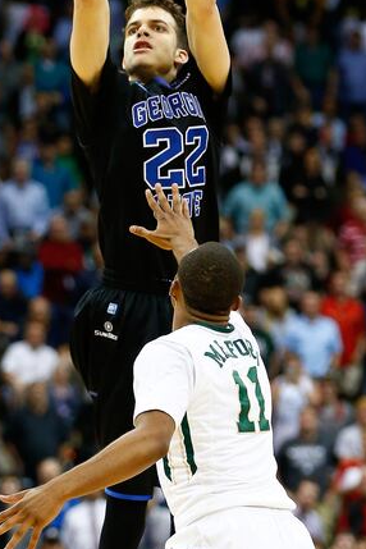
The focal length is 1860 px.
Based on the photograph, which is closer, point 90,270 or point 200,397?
point 200,397

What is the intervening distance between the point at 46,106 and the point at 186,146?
42.2 ft

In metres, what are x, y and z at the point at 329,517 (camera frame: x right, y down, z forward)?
(1.24, 2.06, 15.87)

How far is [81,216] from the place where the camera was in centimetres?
1912

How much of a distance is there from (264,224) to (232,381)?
12832 millimetres

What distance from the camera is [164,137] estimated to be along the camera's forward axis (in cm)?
768

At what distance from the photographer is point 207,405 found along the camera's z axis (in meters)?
6.27

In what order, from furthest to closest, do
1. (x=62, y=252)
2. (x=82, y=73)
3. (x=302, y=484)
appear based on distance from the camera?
(x=62, y=252)
(x=302, y=484)
(x=82, y=73)

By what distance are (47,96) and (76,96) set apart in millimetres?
12775

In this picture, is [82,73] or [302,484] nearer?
[82,73]

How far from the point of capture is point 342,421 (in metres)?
17.1

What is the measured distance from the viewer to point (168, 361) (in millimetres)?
6180

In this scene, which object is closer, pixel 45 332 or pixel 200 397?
pixel 200 397

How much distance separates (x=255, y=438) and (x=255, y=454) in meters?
0.06

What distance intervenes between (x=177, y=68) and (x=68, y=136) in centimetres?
1240

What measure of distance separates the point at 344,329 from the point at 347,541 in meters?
3.81

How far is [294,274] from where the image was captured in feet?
61.7

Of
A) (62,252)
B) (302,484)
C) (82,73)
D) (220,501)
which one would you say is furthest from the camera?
(62,252)

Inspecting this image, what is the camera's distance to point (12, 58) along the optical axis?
20991 mm

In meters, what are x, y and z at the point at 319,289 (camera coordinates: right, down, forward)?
(1.39, 0.16, 18.95)

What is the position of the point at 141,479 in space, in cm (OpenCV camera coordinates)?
(-17, 82, 747)

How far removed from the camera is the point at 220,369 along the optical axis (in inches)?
248

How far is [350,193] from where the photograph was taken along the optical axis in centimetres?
2004
